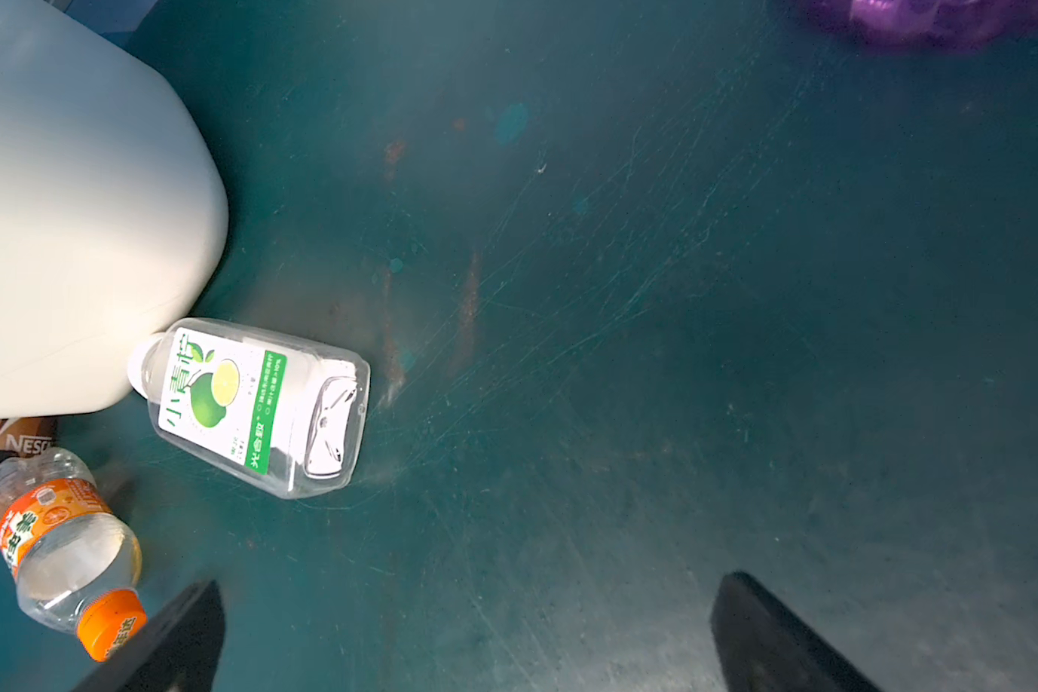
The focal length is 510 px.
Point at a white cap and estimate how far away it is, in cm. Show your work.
Location: (146, 346)
Edge pixels: (134, 389), (150, 335)
Size in the image = √((150 - 134)² + (389 - 335)²) = 56 px
True size ≈ 3.3 cm
Distance from the camera = focal length · true size / size in the image = 510 · 3.3 / 56 = 30.1 cm
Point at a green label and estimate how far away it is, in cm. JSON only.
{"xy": [272, 375], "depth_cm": 23.7}
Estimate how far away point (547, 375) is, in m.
0.209
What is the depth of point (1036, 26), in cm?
14.0
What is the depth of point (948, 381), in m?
0.146
